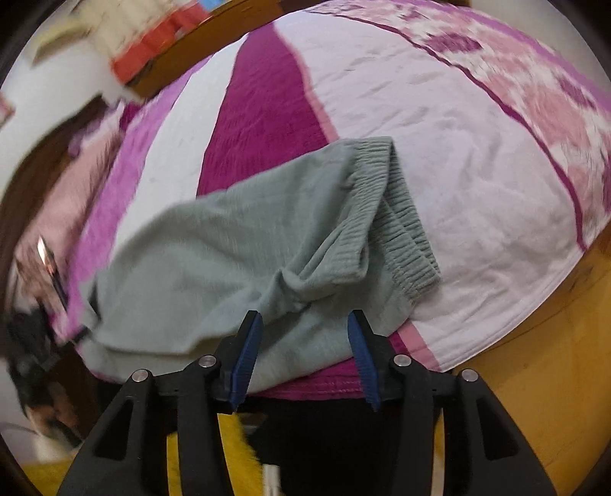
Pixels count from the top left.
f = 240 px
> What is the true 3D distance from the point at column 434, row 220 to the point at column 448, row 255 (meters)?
0.027 m.
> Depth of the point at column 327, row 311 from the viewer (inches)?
6.1 in.
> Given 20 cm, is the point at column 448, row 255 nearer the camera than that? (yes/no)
Yes.
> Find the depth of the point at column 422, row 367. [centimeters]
7.0 cm.
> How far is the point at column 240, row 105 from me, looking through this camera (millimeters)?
340 mm.
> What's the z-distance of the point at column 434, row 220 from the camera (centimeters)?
14.7 cm.
